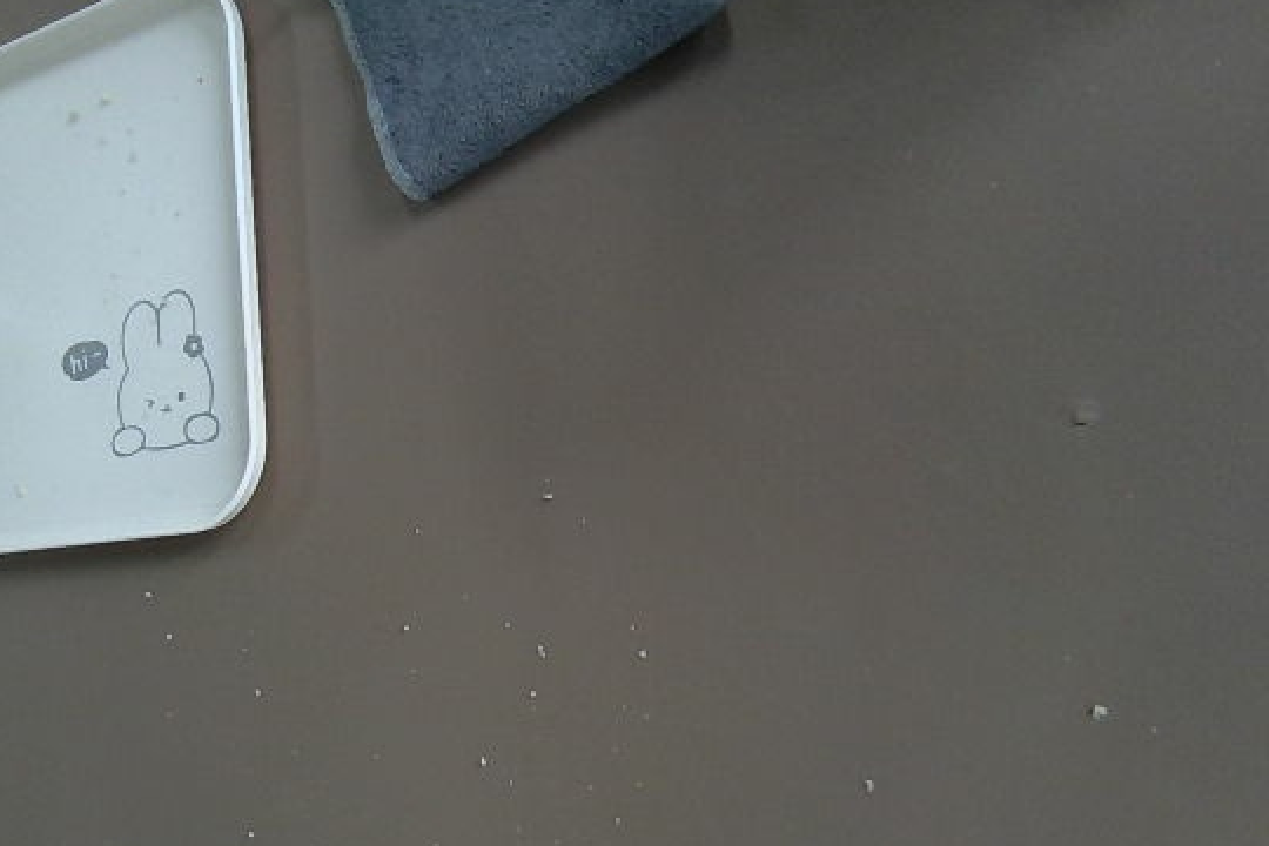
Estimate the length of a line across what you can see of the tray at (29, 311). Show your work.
Real size ≈ 22.5 cm
Opposite edges: (7, 46), (37, 548)
Apparent size = √((37 - 7)² + (548 - 46)²) = 503 px
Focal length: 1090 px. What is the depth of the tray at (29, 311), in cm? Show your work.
Depth = focal length × real size / apparent size = 1090 × 22.5 / 503 = 48.8 cm
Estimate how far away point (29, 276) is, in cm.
48.4
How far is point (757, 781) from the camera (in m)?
0.322
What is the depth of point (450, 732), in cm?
37.5
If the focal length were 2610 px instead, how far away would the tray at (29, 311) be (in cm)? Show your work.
Depth = focal length × real size / apparent size = 2610 × 22.5 / 503 = 116.7 cm
